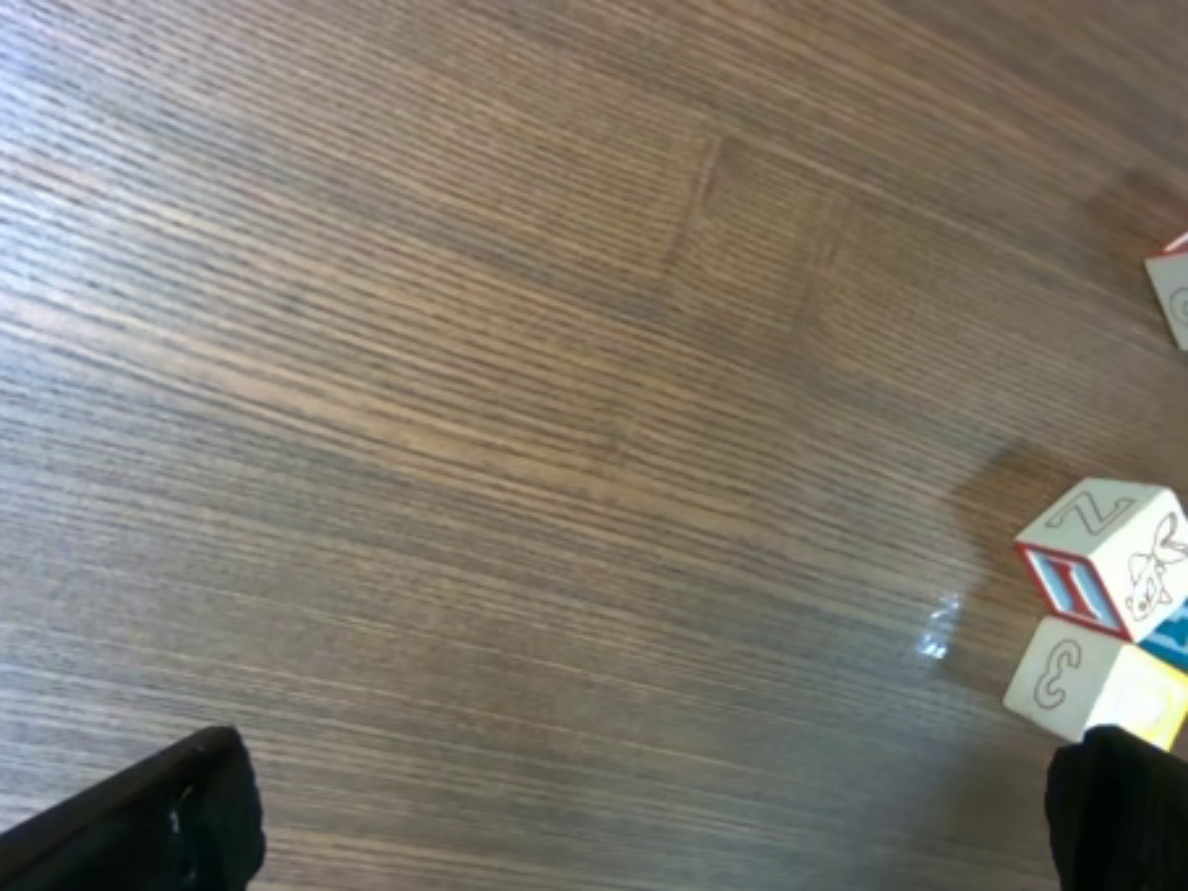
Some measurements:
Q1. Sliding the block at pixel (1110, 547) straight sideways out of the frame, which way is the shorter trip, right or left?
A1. right

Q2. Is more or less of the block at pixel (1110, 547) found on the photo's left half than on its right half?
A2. less

